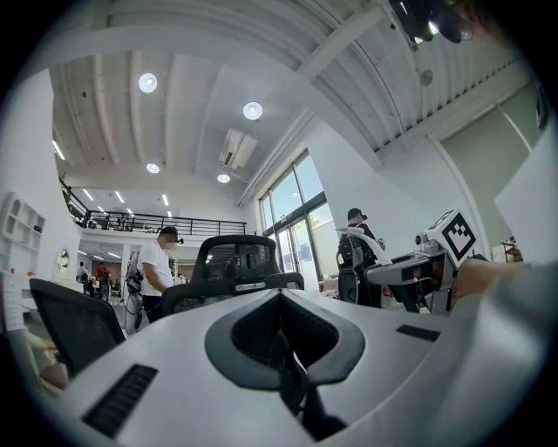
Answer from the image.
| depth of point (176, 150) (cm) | 399 |
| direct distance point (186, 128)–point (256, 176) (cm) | 315 |
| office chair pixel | (236, 259) |
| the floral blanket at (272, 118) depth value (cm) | No floral blanket in this image |
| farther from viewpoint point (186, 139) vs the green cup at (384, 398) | Green cup not visible |
